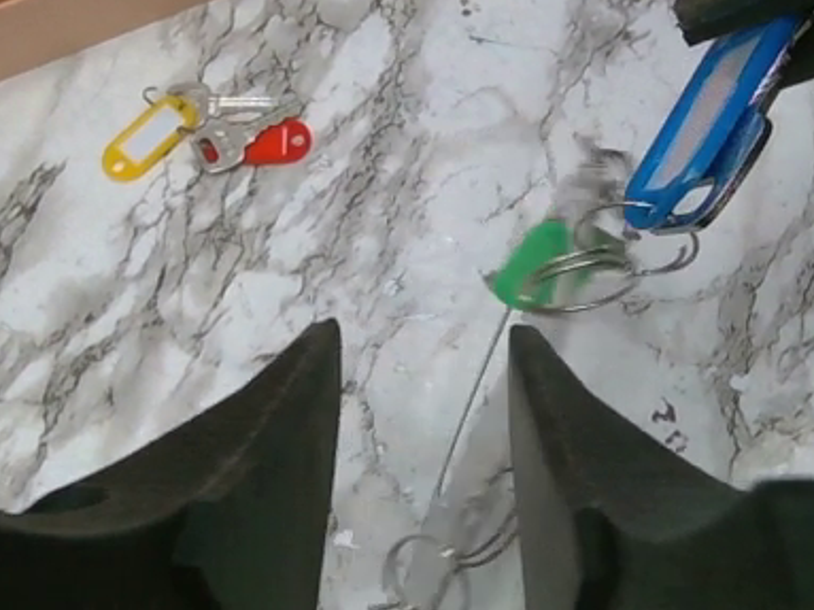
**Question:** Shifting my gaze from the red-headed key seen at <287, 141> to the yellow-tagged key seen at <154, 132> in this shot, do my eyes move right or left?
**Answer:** Left.

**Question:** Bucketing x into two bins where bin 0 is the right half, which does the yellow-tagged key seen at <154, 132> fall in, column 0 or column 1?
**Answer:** Column 1.

